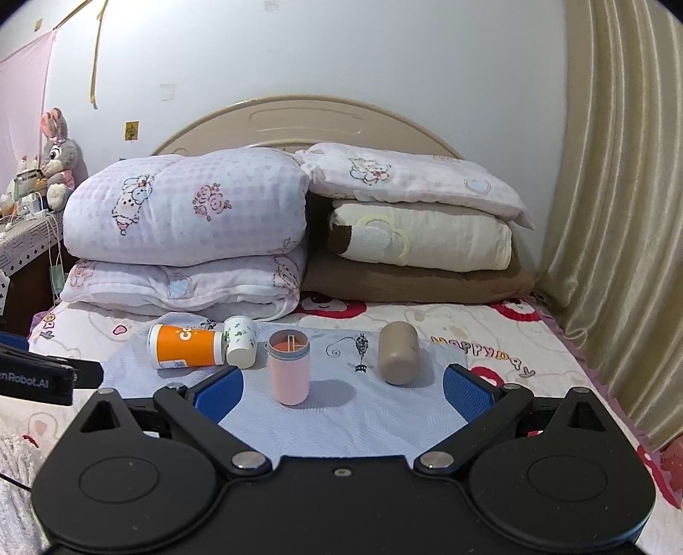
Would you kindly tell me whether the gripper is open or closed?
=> It is open.
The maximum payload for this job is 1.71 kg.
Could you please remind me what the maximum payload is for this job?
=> The maximum payload for this job is 1.71 kg.
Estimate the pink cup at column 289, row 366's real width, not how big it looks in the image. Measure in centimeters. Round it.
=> 6
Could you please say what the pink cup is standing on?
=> A light blue cloth.
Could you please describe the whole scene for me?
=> A black gripper with blue pads reaches over a bed where several cups and cup-like containers are set out on a light blue cloth. Folded bedding and pillows are stacked against a curved headboard at the back. There is a beige curtain on the right and a plush rabbit on the left.
